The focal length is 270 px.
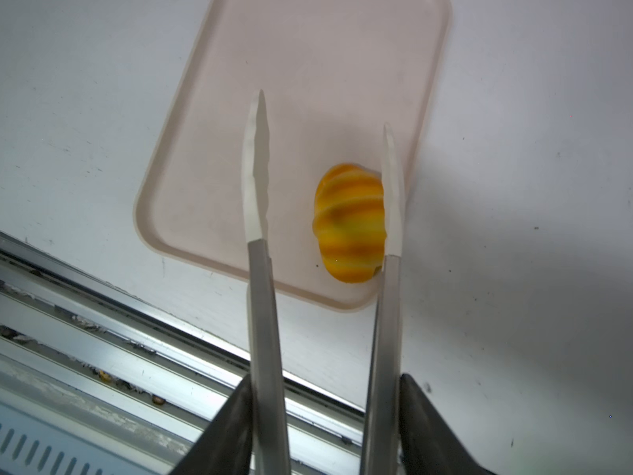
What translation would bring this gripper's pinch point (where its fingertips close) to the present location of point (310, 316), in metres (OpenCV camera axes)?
(-0.007, 0.014, 0.138)

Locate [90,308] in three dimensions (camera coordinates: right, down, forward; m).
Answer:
(-0.195, 0.057, 0.235)

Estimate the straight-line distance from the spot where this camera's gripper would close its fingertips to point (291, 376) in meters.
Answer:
0.149

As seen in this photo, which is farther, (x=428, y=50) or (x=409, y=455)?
(x=428, y=50)

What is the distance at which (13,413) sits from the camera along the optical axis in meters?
0.222

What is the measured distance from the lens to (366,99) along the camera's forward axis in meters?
0.253

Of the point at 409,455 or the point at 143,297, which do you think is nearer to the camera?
the point at 409,455

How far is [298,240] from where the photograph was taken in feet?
0.782

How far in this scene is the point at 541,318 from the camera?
236 millimetres

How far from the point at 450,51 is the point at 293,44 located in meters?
0.157

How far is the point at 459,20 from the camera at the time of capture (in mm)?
267

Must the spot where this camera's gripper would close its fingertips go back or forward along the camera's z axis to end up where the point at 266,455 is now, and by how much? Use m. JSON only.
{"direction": "back", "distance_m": 0.019}

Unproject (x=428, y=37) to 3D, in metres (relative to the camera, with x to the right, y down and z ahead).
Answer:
(0.113, -0.187, 0.263)

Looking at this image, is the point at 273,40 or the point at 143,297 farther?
the point at 273,40

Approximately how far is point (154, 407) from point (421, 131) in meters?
0.328

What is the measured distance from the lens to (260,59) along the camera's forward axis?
25.6 cm

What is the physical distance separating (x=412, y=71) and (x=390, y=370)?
0.267 meters

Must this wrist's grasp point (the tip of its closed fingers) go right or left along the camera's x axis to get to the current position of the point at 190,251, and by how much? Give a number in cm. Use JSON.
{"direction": "left", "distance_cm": 11.4}

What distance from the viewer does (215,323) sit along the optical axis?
233 millimetres

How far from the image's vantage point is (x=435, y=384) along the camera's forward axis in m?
0.229

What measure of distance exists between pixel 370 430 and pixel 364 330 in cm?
15.7

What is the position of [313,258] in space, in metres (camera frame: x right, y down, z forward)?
(-0.002, 0.017, 0.237)

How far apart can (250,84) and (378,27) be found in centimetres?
13.9

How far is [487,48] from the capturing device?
0.865 feet

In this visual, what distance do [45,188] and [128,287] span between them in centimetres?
11.4
